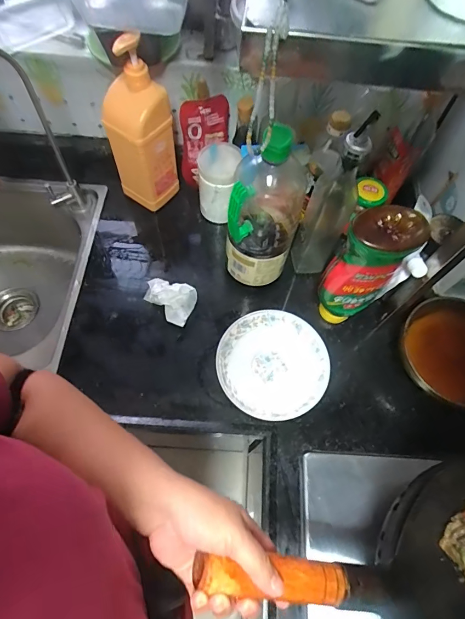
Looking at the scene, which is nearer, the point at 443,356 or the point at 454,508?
the point at 454,508

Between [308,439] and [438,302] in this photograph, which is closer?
[308,439]

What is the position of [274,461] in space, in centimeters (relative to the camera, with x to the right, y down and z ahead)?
(6.2, 22.4, 53.6)

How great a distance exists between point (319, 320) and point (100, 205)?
0.502m

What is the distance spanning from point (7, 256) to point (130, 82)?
22.02 inches

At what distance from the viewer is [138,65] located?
1.707ft

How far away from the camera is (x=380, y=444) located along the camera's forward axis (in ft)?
1.831

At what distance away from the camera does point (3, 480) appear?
21.5 centimetres

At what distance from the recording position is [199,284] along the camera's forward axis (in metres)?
0.661

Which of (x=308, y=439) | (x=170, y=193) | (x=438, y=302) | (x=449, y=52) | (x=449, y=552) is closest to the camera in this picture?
(x=449, y=52)

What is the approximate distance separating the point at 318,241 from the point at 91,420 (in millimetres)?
433

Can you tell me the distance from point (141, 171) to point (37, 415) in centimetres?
46.2

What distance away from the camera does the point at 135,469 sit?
1.043 feet

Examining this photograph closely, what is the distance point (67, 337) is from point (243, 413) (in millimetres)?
314

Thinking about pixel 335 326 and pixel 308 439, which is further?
pixel 335 326

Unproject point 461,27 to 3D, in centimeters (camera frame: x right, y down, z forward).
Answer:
(16.3, -20.1, 26.0)

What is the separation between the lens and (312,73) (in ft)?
0.982

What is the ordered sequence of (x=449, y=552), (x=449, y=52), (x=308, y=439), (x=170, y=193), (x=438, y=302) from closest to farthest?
1. (x=449, y=52)
2. (x=449, y=552)
3. (x=308, y=439)
4. (x=438, y=302)
5. (x=170, y=193)

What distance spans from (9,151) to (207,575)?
831 millimetres

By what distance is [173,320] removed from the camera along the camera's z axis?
61.5cm

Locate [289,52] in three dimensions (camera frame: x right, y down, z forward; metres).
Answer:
(0.041, -0.185, 0.261)

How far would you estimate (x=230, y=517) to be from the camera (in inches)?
11.86

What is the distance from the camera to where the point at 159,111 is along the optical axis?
56.1 centimetres
